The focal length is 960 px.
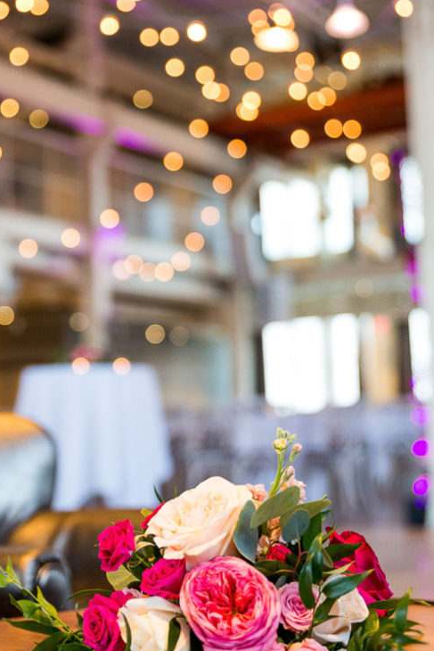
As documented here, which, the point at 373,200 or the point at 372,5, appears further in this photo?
the point at 373,200

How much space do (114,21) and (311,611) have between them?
22.8 feet

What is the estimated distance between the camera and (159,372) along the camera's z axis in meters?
15.6

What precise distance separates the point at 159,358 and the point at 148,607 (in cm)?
1469

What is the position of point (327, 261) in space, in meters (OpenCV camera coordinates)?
(1.73, -1.00, 15.01)

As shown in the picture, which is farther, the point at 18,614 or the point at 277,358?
the point at 277,358

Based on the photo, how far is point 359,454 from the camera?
8913 millimetres

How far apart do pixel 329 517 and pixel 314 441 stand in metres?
7.39

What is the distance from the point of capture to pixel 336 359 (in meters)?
15.8

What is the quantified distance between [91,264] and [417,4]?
610cm

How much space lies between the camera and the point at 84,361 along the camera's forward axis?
17.3 feet

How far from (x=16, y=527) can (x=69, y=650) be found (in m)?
1.52

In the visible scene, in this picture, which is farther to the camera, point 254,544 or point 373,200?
point 373,200

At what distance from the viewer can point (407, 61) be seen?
7053 millimetres

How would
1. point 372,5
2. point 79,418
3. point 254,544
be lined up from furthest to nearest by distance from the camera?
point 372,5 > point 79,418 > point 254,544

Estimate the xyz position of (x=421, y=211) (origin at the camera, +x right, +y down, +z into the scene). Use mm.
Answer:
(1489, -826, 6952)

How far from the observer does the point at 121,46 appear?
41.8ft

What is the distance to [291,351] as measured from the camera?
15.9 meters

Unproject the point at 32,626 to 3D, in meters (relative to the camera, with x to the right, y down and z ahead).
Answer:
(-0.21, 0.34, 1.08)

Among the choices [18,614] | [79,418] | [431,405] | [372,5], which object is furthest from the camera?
[372,5]

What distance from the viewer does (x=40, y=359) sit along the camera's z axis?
1404cm

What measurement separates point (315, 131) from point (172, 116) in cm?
288

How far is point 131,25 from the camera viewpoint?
37.4ft
